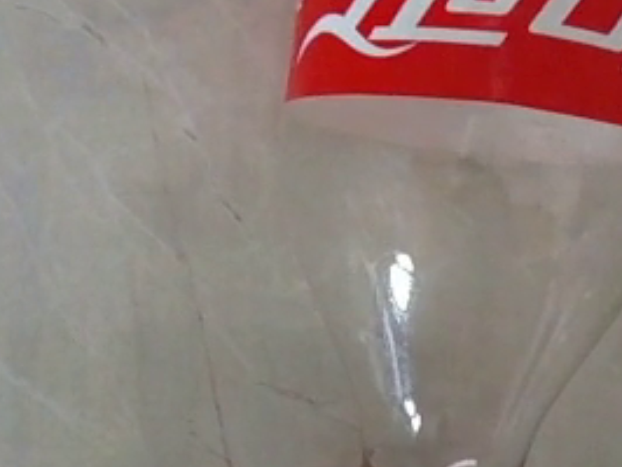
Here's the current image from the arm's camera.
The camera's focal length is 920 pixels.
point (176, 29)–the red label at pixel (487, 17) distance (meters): 0.073
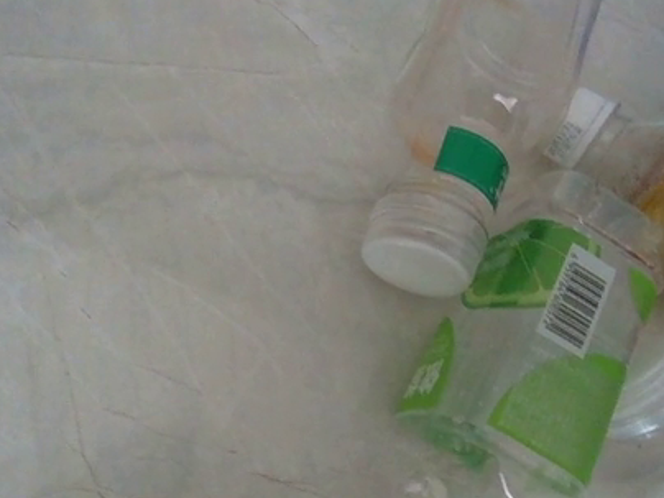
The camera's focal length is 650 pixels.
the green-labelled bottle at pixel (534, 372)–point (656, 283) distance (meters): 0.059
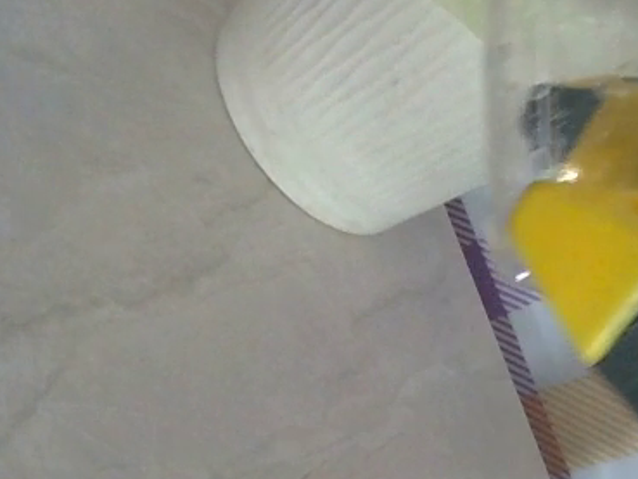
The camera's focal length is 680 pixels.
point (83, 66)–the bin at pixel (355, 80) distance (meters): 0.165
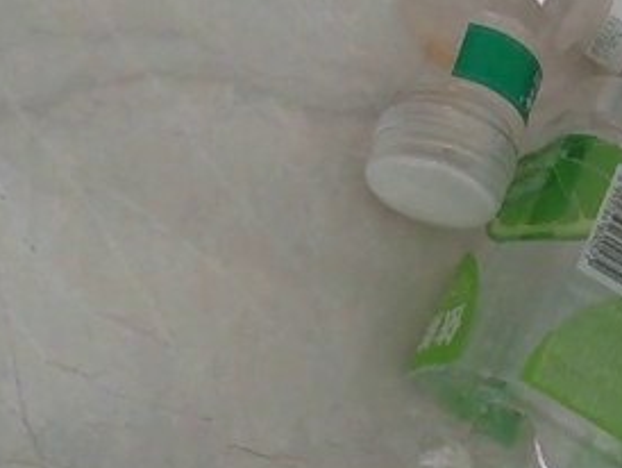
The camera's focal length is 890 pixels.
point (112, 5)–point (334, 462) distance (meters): 0.151
